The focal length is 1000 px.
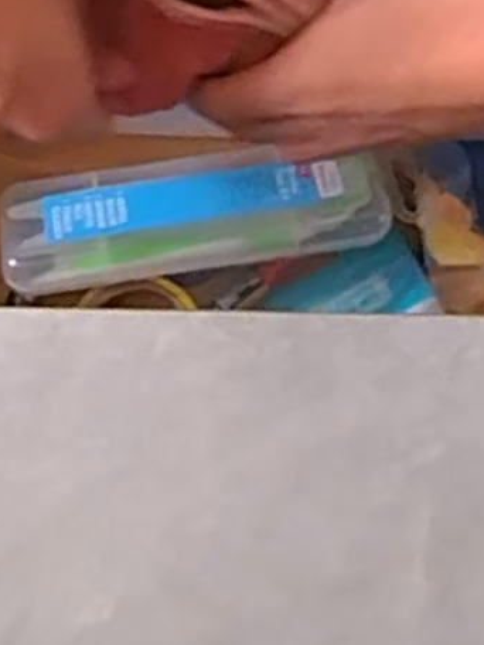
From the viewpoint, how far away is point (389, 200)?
0.43m

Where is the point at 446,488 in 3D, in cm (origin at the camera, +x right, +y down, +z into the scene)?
(3.8, 3.0, 19.3)

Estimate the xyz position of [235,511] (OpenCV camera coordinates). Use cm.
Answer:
(-0.1, 3.4, 18.9)

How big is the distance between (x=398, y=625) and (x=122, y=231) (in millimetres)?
253

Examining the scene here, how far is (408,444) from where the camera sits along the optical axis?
193mm

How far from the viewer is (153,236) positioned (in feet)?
1.36

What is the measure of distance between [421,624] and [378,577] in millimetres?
11

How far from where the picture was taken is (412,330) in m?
0.20

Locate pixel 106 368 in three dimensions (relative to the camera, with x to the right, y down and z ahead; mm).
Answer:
(-26, 8, 189)

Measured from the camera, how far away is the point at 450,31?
27.0 centimetres

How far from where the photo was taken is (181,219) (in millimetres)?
416

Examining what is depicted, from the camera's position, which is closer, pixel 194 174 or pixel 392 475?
pixel 392 475

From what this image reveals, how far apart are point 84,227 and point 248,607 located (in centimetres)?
24.9

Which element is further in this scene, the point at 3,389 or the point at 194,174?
the point at 194,174

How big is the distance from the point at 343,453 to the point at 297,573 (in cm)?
2.3

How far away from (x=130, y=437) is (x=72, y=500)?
1.5 cm

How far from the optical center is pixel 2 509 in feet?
0.61

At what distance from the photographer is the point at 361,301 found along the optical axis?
1.465 feet

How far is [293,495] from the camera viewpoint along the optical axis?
190 millimetres

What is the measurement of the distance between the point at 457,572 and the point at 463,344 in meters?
0.04
